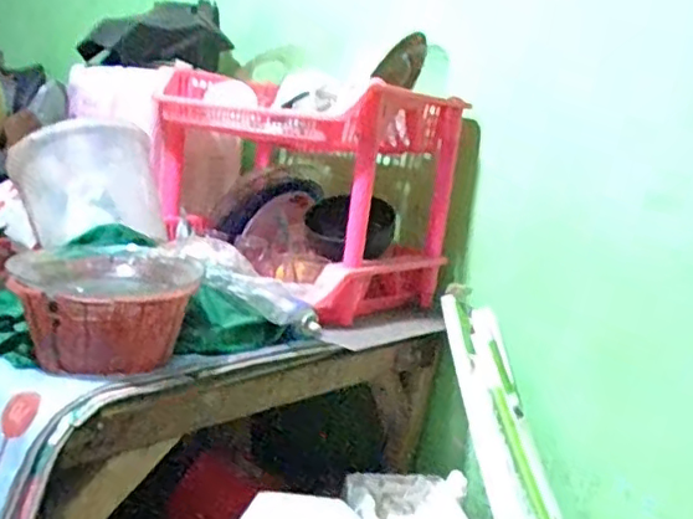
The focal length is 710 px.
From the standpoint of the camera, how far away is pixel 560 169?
1.088 m

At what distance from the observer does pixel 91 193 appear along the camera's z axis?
3.412 feet

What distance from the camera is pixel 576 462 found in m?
1.105

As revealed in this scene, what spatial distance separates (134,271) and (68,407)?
19.9 cm

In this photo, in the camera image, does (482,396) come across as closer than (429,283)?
Yes

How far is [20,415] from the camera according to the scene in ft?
2.252

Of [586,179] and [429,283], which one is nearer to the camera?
[586,179]

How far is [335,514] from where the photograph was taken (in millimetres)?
871

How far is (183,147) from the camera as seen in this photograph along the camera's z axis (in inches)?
47.92

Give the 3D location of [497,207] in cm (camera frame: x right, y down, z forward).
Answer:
(24.8, -8.5, 116.0)

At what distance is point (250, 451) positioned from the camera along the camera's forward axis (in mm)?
961

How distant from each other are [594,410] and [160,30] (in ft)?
3.270

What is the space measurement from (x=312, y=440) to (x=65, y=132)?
1.884 feet

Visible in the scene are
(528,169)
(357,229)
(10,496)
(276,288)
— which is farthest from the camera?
(528,169)

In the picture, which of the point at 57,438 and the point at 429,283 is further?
the point at 429,283

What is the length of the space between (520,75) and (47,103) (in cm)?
86.5

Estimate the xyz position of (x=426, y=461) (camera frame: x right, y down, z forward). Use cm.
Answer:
(14.4, 36.3, 126.9)

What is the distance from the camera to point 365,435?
1148 millimetres

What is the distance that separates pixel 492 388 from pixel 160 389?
1.735 ft

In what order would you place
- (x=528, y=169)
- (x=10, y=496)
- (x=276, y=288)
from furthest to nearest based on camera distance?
(x=528, y=169)
(x=276, y=288)
(x=10, y=496)

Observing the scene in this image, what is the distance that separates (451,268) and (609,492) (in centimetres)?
42.4

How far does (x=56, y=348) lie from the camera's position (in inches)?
28.31

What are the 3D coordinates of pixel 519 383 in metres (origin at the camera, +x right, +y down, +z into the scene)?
(0.278, 0.198, 1.134)
